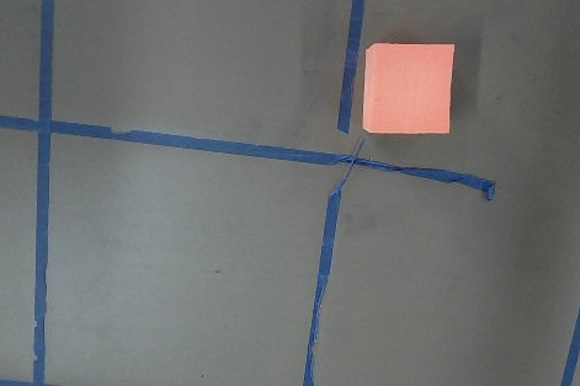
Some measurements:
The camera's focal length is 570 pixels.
The orange block @ column 408, row 76 — how wide is it in reality? ~0.062 m.
Camera-to-orange block @ column 408, row 76 range? ~0.412 m.
